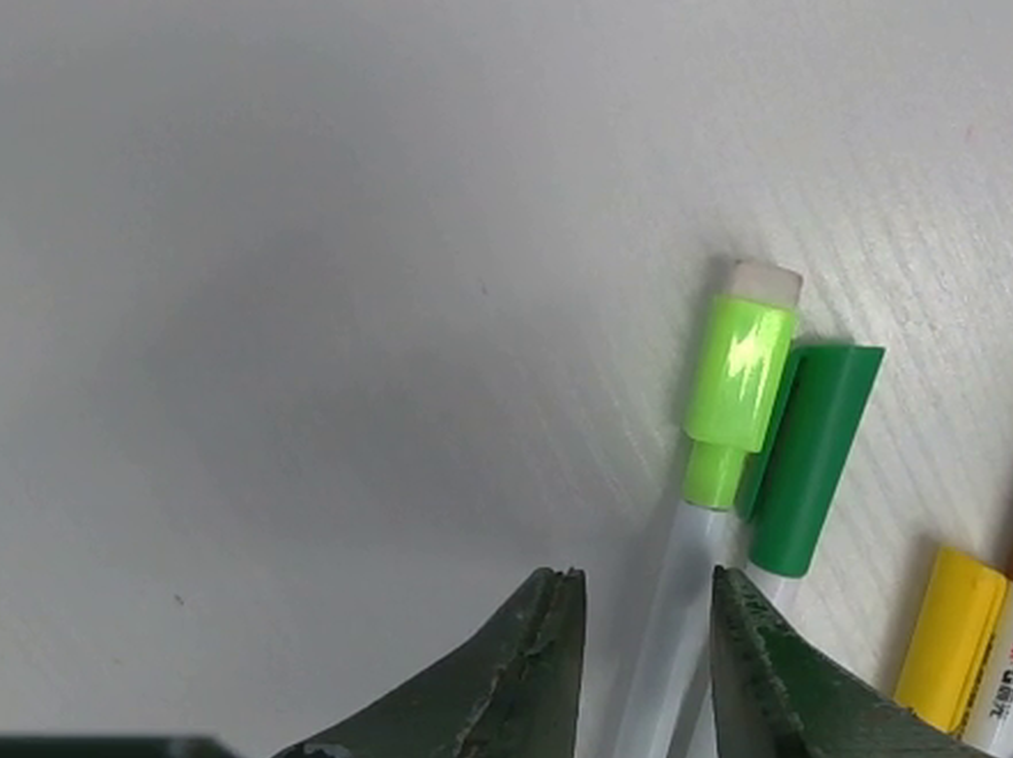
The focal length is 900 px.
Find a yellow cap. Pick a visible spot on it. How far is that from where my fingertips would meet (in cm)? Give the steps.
Where the fingertips would meet: at (645, 587), depth ≈ 14.9 cm
Yellow cap: at (956, 616), depth ≈ 15.9 cm
Forward = object depth − fingertip depth = 15.9 − 14.9 = 1.0 cm
Right of the fingertips ≈ 5.5 cm
Down from the fingertips ≈ 0.7 cm
Straight-line distance = √(forward² + right² + down²) = √(1.0² + 5.5² + 0.7²) = 5.6 cm
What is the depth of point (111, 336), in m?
0.146
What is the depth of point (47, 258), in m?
0.142
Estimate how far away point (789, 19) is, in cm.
14.4
